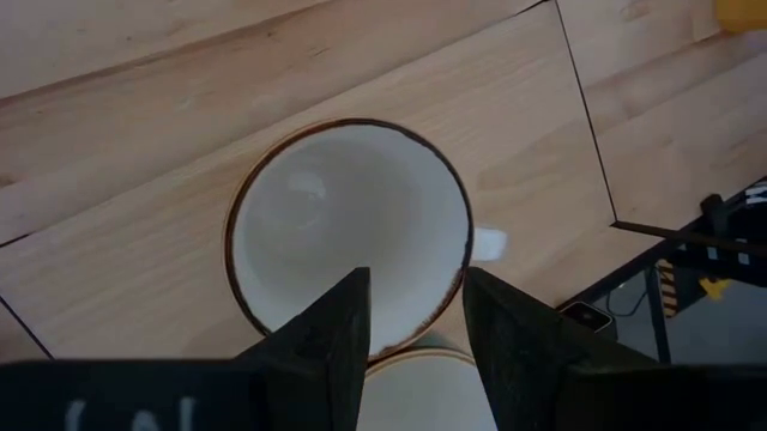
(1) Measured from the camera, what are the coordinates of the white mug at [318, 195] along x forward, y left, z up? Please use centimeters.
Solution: (25.7, 4.5, 1.6)
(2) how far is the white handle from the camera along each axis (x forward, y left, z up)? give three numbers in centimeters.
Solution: (31.2, -8.5, -1.7)
